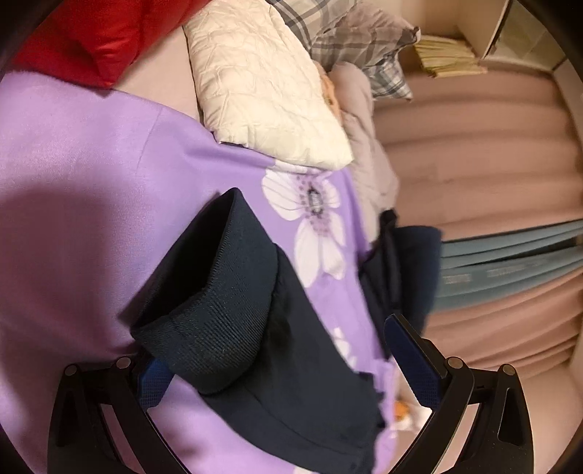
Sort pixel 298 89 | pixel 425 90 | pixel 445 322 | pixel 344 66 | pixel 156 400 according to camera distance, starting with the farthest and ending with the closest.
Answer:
pixel 445 322
pixel 425 90
pixel 344 66
pixel 298 89
pixel 156 400

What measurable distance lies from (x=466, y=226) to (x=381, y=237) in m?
0.894

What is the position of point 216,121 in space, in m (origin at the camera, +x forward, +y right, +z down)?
(0.115, -0.045, -0.078)

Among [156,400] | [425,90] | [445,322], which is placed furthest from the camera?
[445,322]

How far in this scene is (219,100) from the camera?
0.375 ft

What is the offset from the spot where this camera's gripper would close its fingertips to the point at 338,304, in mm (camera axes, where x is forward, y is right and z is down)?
(154, 63, 37)

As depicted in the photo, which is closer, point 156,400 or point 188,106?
point 156,400

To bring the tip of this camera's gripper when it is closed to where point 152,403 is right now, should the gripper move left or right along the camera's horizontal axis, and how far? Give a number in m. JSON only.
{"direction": "left", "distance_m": 0.051}

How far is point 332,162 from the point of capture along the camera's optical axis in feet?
0.779

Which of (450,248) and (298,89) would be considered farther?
(450,248)

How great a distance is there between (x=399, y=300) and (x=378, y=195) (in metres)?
0.273

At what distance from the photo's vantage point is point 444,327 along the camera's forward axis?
1.151m

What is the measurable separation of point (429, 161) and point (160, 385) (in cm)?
138.3

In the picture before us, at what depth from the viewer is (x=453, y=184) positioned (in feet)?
3.246

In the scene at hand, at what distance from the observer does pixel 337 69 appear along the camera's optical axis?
0.453 metres

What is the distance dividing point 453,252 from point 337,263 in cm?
113.9

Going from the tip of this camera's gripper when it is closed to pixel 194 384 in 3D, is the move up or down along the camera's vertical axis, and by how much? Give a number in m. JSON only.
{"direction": "down", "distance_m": 0.025}

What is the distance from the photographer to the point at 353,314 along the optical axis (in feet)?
1.104

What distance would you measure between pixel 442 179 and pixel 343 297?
3.794 ft

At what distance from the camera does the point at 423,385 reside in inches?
2.51

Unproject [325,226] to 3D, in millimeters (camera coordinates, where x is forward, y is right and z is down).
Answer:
(281, 44, -30)

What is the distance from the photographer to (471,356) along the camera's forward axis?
42.03 inches

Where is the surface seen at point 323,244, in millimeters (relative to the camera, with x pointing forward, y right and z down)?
(264, 39, -7)

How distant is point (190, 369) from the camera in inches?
3.00

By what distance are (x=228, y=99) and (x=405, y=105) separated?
131.7 cm

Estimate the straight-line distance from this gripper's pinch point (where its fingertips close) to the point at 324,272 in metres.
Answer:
0.132
